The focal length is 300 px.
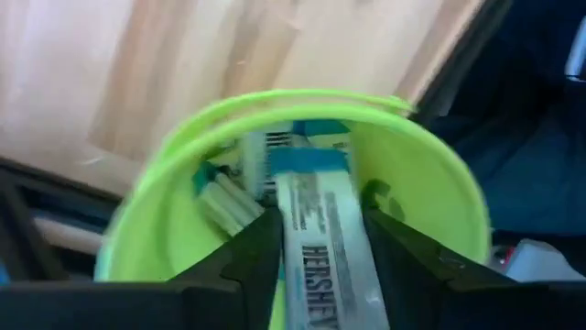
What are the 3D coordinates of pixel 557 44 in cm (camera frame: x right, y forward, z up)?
(18.7, 21.1, 8.9)

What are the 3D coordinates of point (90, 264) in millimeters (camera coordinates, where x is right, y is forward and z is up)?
(-137, 195, -64)

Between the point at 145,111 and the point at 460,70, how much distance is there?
8.16 inches

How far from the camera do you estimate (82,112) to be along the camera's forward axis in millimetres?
173

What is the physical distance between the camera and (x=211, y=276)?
6.0 centimetres

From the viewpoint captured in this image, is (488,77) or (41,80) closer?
(41,80)

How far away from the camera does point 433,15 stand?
0.607 ft

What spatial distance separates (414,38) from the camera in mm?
189

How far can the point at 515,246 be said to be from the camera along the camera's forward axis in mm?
295

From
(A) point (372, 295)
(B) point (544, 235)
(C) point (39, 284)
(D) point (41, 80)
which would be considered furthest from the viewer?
(B) point (544, 235)

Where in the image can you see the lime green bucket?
(429,183)

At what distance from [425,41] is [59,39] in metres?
0.213

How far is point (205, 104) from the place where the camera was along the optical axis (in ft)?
0.604

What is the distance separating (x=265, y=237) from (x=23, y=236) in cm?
13.7

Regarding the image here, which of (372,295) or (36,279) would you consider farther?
(36,279)

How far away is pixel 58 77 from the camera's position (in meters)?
0.164

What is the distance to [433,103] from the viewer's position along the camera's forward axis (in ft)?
0.681

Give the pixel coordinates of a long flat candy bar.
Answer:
(325, 247)

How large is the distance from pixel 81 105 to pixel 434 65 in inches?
8.76
